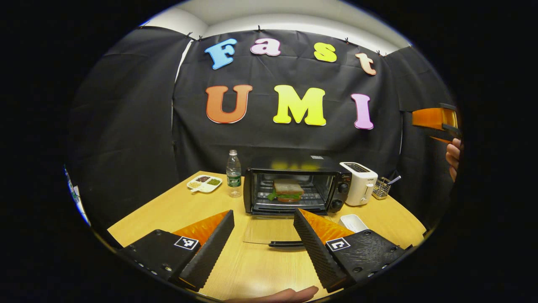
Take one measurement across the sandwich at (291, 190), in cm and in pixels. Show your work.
Physical size ~ 11.1 cm
Edges: (272, 190), (304, 190)
Size in the image = 304 - 272 = 32 px
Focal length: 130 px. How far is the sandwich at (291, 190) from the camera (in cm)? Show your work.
Distance = focal length * physical size / size in the image = 130 * 11.1 / 32 = 45.1 cm
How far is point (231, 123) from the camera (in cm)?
78.6
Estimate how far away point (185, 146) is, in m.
0.81
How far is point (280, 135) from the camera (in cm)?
80.1
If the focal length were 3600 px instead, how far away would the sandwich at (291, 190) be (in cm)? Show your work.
Distance = focal length * physical size / size in the image = 3600 * 11.1 / 32 = 1248.8 cm
